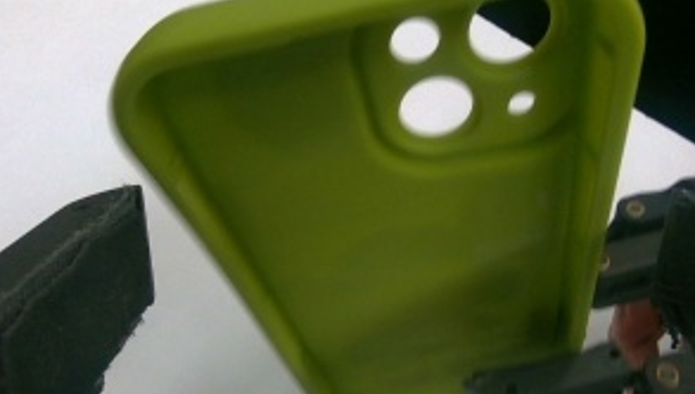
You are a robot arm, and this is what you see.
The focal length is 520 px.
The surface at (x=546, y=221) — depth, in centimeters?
Around 12.0 centimeters
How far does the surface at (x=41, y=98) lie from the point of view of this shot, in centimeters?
Around 25.8 centimeters
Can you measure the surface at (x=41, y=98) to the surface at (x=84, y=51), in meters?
Around 0.041 meters
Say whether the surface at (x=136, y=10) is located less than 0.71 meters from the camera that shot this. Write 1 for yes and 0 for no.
1
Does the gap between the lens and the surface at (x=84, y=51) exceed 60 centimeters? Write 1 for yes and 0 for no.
0
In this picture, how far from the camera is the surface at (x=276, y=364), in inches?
Around 8.4 inches
